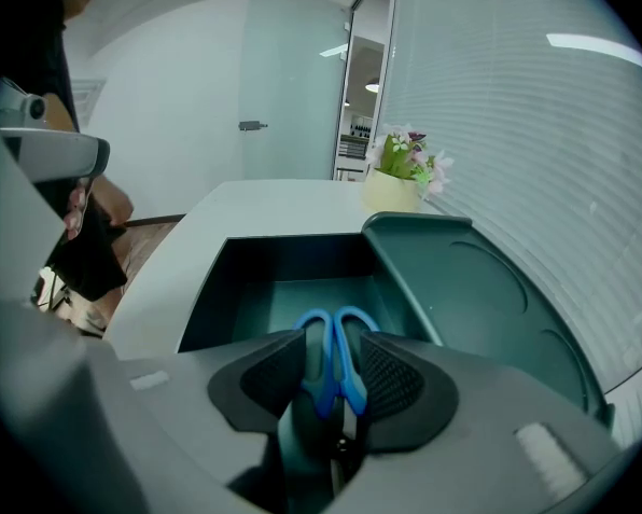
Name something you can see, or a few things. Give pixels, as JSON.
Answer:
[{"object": "blue handles", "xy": [333, 353]}]

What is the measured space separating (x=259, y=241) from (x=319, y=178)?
6.053ft

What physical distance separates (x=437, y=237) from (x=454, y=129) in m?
0.462

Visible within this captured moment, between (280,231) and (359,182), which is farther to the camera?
(359,182)

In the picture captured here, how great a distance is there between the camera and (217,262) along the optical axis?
0.362 ft

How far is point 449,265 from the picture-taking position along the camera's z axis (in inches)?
4.17

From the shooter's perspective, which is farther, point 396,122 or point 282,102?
point 282,102

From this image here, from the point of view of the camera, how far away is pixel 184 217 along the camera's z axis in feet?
0.902

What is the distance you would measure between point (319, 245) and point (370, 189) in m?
0.265

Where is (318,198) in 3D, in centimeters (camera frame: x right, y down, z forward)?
(-0.7, -13.6, 36.9)

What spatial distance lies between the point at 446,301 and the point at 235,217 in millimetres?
325

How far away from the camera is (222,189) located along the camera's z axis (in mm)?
402

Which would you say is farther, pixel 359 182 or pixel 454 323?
pixel 359 182

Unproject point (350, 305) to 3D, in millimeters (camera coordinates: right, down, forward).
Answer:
(28, 47, 152)

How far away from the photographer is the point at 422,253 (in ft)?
0.373

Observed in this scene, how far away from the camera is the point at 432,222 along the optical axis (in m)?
0.137

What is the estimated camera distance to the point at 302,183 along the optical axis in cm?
46.1

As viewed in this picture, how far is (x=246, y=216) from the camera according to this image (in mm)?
285
